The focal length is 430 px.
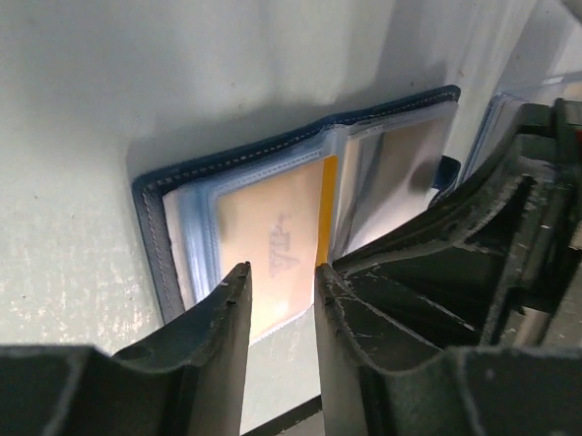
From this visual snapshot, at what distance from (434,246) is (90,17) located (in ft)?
0.450

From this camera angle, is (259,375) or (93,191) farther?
(259,375)

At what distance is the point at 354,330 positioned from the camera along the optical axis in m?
0.086

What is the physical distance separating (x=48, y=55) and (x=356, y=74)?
109 millimetres

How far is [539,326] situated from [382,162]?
3.51 inches

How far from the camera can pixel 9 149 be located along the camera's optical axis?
0.110 meters

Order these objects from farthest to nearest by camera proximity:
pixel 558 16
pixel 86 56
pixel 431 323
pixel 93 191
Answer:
pixel 558 16, pixel 431 323, pixel 93 191, pixel 86 56

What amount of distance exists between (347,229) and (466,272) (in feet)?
0.181

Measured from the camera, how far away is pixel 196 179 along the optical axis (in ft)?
0.461

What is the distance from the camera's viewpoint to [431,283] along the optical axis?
184mm

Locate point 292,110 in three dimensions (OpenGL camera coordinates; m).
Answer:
(0.001, 0.040, -0.159)

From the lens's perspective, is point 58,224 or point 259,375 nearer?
point 58,224

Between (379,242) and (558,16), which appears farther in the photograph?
(558,16)

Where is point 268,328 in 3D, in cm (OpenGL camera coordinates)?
(-1.1, -5.2, -19.8)

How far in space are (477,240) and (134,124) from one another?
12.3 cm

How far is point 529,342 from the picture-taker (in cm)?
15.0

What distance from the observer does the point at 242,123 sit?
0.488ft

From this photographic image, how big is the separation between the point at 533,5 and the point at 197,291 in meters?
0.216

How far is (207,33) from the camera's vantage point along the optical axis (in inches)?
4.90

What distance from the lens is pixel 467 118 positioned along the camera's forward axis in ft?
0.770

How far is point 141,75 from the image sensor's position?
119 millimetres

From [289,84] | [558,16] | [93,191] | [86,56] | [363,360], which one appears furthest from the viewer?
[558,16]

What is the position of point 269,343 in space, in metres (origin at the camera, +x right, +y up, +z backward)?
(-0.012, -0.071, -0.239)
